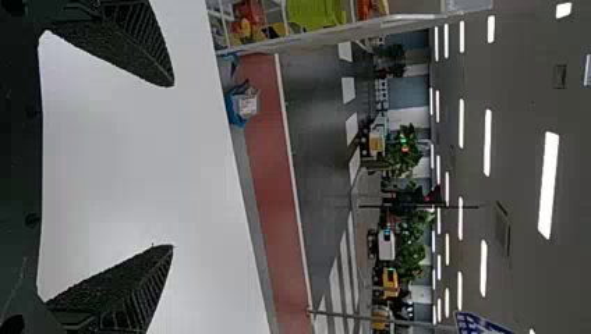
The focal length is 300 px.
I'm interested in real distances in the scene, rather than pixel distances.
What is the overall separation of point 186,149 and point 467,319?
3524 mm

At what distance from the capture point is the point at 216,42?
4.709ft

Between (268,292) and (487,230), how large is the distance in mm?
4840

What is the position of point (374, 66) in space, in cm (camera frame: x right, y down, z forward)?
(261.7, -332.9, 1004.3)

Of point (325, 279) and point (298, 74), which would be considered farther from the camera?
point (325, 279)

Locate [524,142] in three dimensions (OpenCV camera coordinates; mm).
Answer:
(3073, -310, 4010)

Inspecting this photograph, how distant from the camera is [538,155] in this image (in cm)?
362.5

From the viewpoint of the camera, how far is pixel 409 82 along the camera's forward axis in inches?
369.49

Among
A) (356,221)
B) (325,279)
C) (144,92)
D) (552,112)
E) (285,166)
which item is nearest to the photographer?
(144,92)

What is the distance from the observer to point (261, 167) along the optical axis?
8.765ft

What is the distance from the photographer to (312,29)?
1238mm

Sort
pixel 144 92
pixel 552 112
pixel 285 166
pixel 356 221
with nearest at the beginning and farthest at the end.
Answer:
pixel 144 92
pixel 285 166
pixel 552 112
pixel 356 221

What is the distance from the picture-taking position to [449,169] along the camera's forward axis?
27.918ft

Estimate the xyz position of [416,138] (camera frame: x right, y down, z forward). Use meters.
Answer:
(3.526, -0.800, 8.829)

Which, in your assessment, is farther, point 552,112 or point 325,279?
point 325,279

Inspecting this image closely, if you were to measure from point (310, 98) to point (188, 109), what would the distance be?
3643 mm

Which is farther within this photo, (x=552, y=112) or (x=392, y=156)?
(x=392, y=156)

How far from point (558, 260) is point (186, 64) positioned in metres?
4.342

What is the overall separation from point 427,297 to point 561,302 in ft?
17.721

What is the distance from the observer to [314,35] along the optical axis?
120.8cm

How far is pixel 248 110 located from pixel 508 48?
4.486 m

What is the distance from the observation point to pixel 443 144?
28.134 feet

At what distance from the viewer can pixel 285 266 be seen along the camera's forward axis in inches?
116.93
